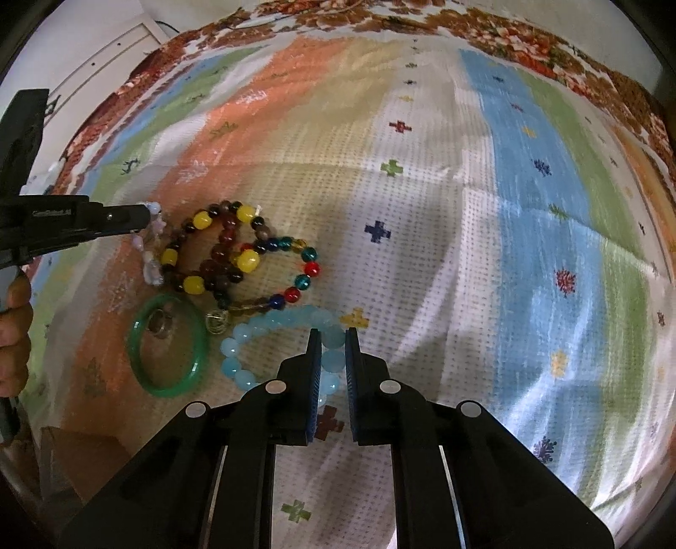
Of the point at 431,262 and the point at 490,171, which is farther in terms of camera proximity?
the point at 490,171

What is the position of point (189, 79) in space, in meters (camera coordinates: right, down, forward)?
(-0.309, -0.414, 0.359)

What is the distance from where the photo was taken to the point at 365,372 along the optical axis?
8.7 centimetres

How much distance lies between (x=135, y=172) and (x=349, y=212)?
285mm

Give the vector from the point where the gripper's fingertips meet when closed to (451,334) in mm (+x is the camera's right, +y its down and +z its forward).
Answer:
(62, -5, 2)

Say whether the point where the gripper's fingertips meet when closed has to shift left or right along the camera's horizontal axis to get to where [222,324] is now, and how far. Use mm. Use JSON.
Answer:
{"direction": "left", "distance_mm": 72}

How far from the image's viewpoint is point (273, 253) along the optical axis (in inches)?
6.47

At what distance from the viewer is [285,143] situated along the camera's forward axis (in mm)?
207

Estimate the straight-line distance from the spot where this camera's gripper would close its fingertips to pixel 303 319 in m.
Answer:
0.027

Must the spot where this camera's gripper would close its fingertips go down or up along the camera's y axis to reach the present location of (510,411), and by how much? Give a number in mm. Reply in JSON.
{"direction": "down", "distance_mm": 39}

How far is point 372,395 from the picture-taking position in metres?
0.077

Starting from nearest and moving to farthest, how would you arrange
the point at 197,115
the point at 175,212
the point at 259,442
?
1. the point at 259,442
2. the point at 175,212
3. the point at 197,115

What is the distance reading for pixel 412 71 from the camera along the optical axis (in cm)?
25.3

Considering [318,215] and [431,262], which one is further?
[318,215]

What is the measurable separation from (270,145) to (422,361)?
21.3 cm

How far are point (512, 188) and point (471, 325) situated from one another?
11.9cm

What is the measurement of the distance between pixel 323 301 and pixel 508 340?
112 mm

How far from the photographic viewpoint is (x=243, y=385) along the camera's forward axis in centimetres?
12.8

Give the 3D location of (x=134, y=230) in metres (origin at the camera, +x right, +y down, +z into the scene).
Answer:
(-0.151, -0.034, 0.149)

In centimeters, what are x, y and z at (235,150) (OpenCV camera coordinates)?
(-9.9, -12.2, 21.7)

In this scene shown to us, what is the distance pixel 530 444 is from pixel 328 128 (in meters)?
0.287

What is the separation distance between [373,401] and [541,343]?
124mm

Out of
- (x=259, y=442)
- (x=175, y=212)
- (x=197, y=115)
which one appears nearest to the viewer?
(x=259, y=442)

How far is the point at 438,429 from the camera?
63 millimetres

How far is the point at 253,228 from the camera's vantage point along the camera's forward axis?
0.541 ft

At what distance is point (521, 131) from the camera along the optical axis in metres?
0.192

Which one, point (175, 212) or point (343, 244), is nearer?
point (343, 244)
